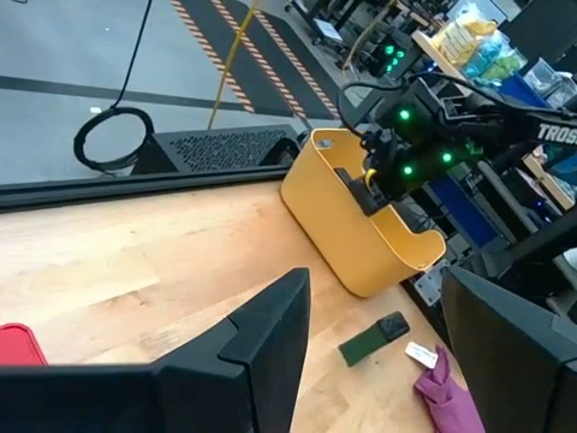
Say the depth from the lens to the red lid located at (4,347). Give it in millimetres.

241 millimetres.

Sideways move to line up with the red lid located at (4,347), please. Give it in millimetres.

218 millimetres left.

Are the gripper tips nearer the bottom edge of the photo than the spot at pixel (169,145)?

Yes.

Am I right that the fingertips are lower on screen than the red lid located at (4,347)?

No.

